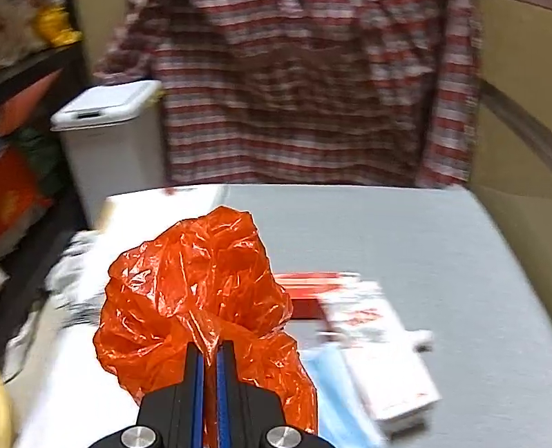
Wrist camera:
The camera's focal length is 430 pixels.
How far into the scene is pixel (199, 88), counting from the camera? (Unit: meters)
0.978 meters
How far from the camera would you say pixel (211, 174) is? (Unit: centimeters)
106.7 centimeters
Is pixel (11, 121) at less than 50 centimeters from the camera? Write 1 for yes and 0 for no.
0
